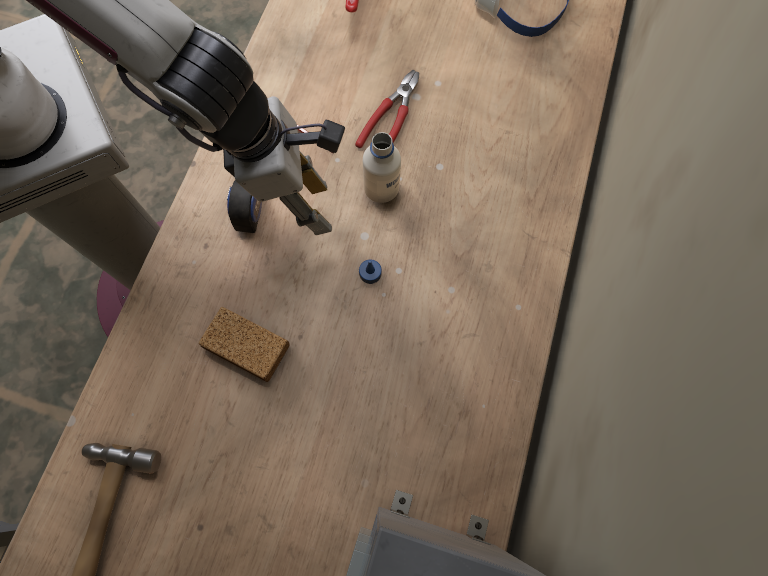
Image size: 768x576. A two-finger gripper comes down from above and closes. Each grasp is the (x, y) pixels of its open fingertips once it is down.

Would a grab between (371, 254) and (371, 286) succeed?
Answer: Yes

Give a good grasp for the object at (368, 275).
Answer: [[362, 255], [378, 284]]

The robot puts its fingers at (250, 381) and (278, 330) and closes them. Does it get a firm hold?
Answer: Yes

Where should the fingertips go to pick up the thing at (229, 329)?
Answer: [[231, 371], [261, 320]]

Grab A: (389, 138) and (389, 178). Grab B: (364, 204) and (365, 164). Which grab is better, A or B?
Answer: A

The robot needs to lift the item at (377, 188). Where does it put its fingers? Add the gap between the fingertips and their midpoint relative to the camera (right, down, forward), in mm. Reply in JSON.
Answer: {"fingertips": [[357, 158], [407, 156]], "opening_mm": 71, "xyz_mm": [-2, -185, 794]}

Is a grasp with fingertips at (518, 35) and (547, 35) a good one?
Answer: No

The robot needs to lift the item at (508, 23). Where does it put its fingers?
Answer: [[529, 23], [536, 47]]

